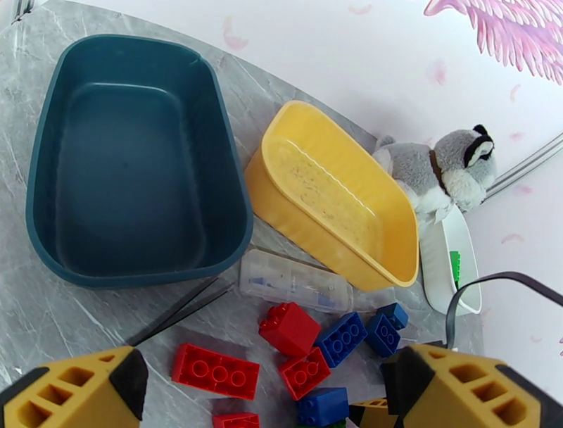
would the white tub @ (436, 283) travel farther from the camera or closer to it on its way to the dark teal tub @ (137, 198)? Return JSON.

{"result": "closer"}

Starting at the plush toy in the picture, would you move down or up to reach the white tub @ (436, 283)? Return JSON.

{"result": "down"}

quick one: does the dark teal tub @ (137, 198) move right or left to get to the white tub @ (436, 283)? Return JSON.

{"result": "right"}

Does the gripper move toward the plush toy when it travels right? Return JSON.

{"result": true}

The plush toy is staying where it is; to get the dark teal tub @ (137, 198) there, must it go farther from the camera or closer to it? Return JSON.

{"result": "farther"}

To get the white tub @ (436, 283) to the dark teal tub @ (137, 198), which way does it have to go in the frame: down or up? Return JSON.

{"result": "up"}

